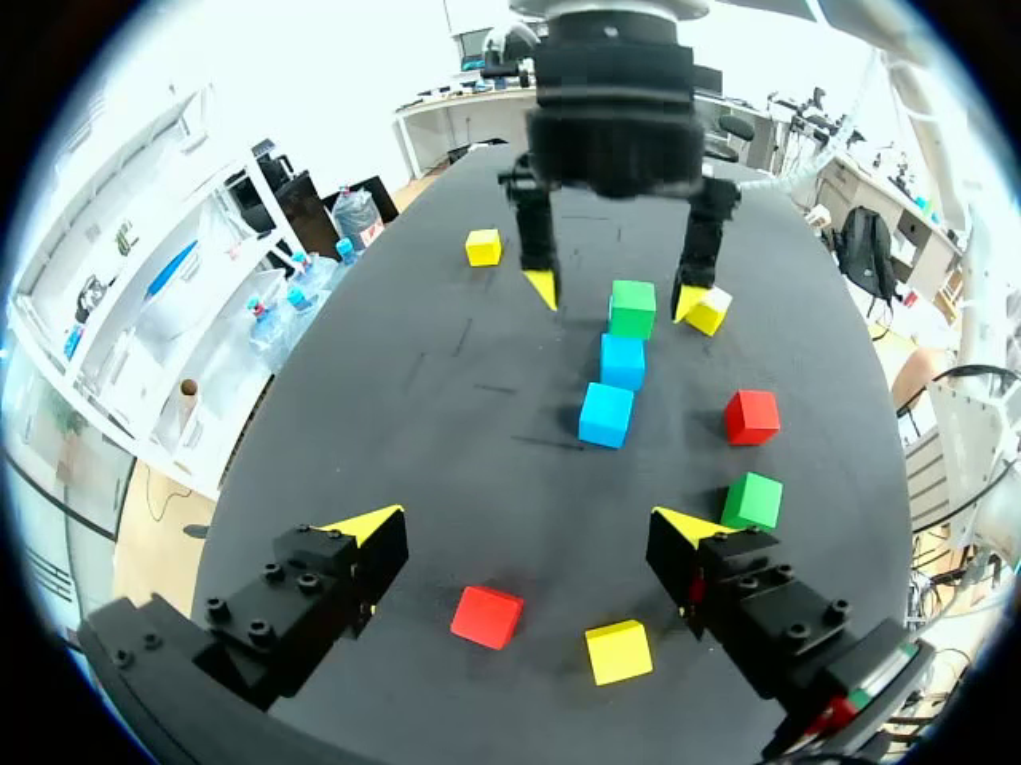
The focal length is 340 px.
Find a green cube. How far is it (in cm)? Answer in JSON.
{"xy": [632, 303], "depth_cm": 21.1}
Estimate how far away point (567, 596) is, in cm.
17.3
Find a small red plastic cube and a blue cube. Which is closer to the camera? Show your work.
Small red plastic cube: at (487, 614), depth ≈ 14.8 cm
Blue cube: at (603, 421), depth ≈ 20.2 cm
Comparison: 14.8 < 20.2
Closer: small red plastic cube
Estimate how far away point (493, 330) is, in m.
0.294
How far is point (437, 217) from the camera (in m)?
0.438
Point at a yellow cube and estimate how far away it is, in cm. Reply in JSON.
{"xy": [618, 646], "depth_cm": 13.0}
